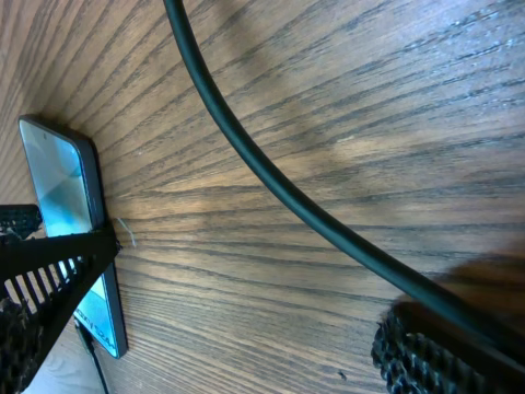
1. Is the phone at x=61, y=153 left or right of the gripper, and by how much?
3.1 inches to the left.
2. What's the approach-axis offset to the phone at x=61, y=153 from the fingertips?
4.0 inches.
